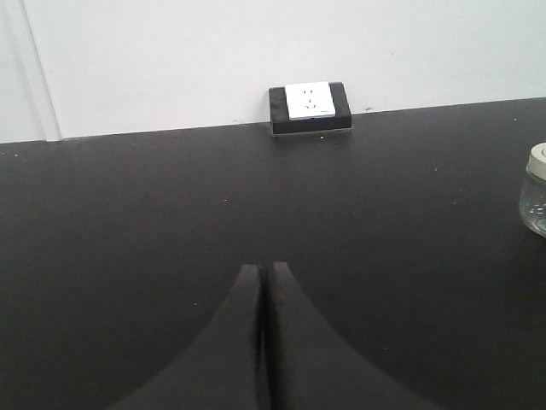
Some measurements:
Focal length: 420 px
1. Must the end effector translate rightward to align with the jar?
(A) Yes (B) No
(A)
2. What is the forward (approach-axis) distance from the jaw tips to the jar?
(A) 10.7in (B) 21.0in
(A)
